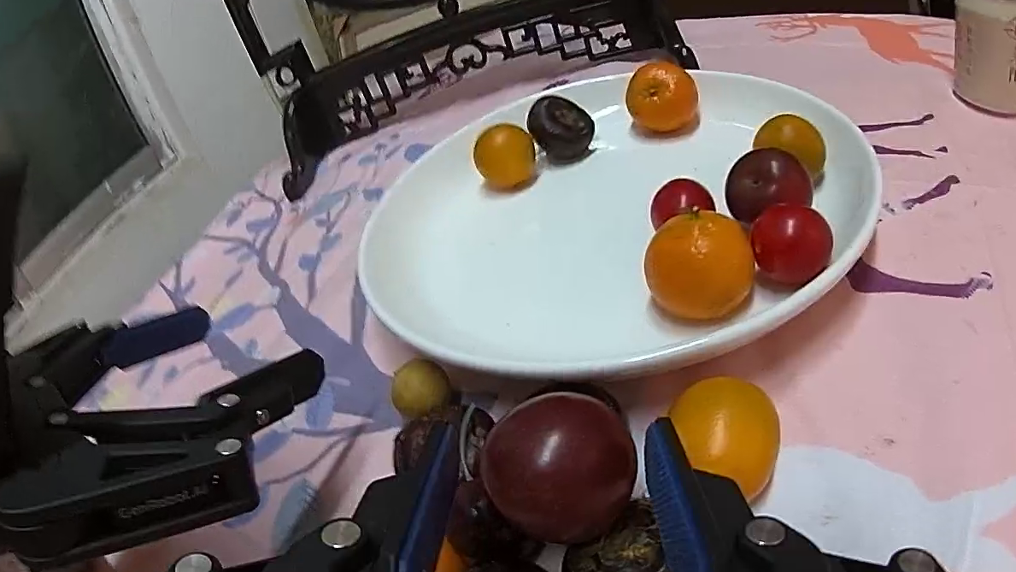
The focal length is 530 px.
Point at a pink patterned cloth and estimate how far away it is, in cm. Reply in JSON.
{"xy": [959, 399], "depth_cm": 14.0}
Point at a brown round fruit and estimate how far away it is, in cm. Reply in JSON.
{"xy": [560, 465], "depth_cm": 12.0}
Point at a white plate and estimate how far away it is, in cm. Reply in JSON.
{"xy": [527, 280], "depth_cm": 24.3}
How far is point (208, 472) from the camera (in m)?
0.107
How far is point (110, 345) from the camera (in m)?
0.165
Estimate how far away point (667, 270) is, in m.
0.183
